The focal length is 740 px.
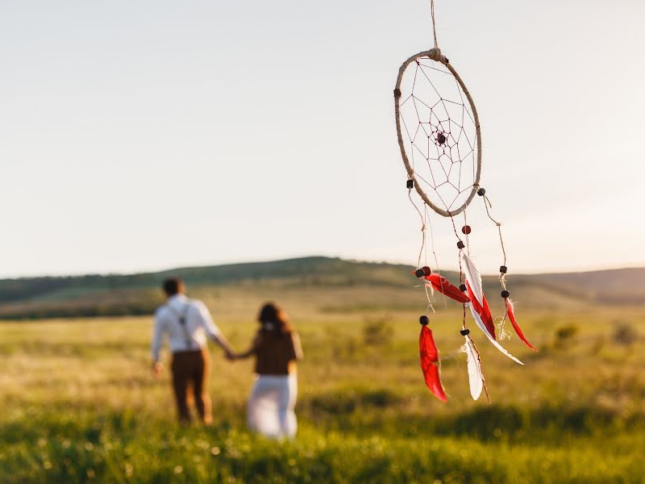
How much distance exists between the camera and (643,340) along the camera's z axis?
42684mm

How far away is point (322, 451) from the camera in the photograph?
8.89 m

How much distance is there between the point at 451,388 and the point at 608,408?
498 centimetres

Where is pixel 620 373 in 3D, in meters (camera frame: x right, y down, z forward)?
(8.32, 3.66, 20.82)

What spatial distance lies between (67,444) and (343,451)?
3538 mm

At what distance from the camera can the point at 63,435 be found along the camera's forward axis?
1259 cm

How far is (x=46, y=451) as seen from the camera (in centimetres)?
927

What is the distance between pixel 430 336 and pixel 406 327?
62244 mm

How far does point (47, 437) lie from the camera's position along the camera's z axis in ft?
39.8

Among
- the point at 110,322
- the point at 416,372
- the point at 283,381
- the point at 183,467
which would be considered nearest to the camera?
the point at 183,467

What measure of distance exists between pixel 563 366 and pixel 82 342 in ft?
88.7

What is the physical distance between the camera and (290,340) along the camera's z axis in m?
11.0

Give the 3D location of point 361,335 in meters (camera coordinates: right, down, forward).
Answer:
(2.16, 5.14, 41.07)

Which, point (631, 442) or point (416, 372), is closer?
point (631, 442)

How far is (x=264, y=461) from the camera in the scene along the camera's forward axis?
28.3 feet

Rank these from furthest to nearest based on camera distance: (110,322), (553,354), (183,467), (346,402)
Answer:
(110,322) > (553,354) > (346,402) > (183,467)

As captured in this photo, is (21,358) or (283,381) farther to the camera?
(21,358)

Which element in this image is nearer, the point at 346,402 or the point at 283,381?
the point at 283,381

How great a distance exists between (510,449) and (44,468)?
24.8 ft

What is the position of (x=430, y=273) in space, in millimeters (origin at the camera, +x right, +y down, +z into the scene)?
(237, 70, 1639)

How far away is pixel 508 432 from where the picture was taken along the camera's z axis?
1505cm

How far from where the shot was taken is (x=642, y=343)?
4096 cm

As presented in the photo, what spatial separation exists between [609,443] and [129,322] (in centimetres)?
5482
